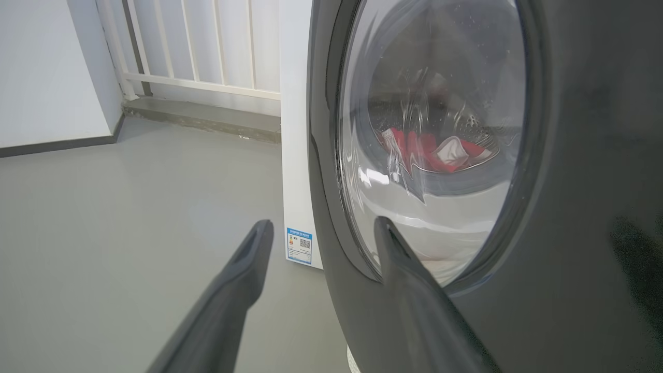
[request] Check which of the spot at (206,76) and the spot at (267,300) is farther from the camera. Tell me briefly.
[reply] The spot at (206,76), it's more distant.
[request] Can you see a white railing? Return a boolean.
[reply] True
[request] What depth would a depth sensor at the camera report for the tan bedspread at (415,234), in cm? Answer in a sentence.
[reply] I can't answer that: there isn't a tan bedspread in the photo.
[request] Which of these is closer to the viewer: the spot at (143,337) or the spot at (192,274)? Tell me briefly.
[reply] the spot at (143,337)
